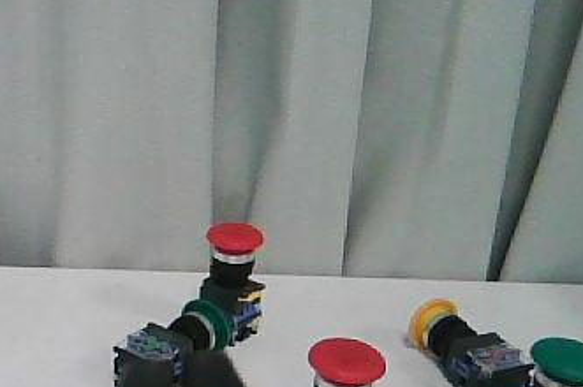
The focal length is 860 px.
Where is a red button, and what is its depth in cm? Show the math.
Pixel: (346, 361)
Opposite edges: (309, 362), (384, 362)
Size in the image = 384 - 309 = 75 px
True size ≈ 3.8 cm
Depth = focal length * true size / size in the image = 860 * 3.8 / 75 = 43.6 cm
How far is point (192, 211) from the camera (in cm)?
67.4
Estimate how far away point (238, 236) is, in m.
0.572
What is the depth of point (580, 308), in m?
0.669
